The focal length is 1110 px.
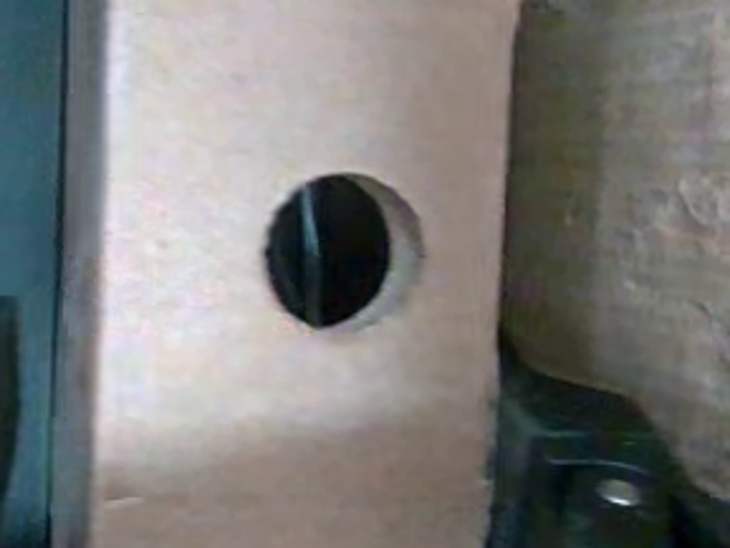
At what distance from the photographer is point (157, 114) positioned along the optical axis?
11.5cm

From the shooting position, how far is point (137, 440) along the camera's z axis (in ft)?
0.383

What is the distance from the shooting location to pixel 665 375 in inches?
5.95

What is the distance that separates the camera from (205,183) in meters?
0.117

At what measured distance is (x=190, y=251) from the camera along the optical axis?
11.7cm

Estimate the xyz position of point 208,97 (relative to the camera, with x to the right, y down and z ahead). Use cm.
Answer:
(-1.7, -1.9, 11.7)

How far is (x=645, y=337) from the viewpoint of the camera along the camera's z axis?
0.507ft

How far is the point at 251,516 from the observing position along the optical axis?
0.398ft

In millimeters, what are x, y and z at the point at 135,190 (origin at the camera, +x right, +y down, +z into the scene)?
(-24, -9, 115)

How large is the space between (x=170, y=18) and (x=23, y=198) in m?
0.168

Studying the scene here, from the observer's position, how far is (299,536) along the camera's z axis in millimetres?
123

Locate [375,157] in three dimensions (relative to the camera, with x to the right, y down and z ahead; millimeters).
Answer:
(1, -13, 124)

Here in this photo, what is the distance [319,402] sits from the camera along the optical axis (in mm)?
123
